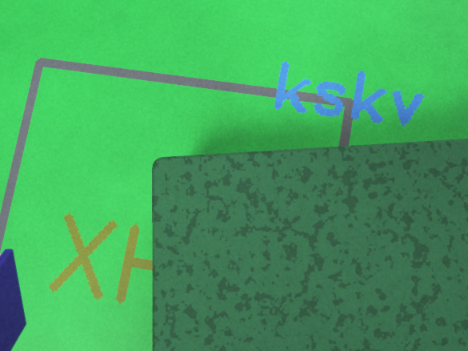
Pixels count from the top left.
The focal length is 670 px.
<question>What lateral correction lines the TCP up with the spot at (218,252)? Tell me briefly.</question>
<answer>Close to 2 cm to the left.</answer>
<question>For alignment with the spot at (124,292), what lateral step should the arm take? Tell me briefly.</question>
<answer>Just about 5 cm to the left.</answer>
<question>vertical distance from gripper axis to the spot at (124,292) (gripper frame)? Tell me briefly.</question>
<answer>7 cm down in the wrist view.</answer>
